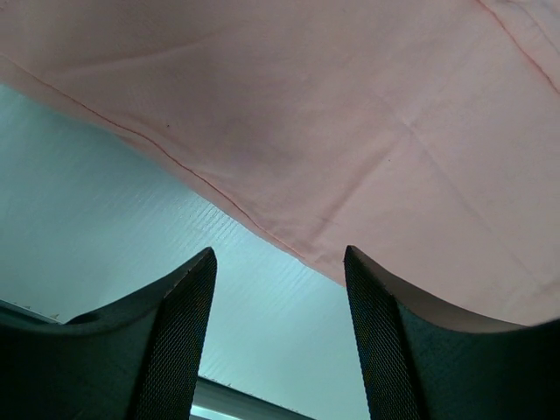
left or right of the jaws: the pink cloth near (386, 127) Right
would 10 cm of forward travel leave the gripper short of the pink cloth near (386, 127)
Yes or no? No
